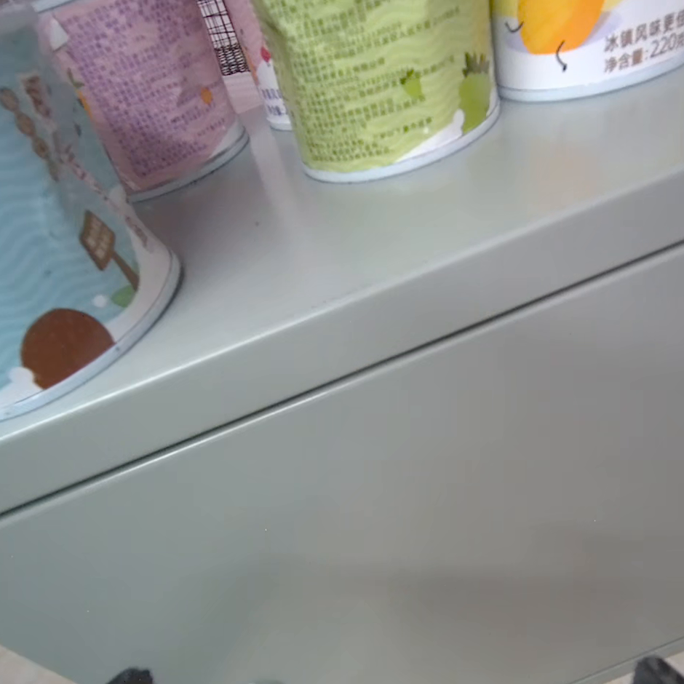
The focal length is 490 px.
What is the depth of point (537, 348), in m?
0.137
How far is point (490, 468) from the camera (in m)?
0.166
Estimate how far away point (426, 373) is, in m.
0.132
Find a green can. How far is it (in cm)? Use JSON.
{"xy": [383, 62], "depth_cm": 13.6}
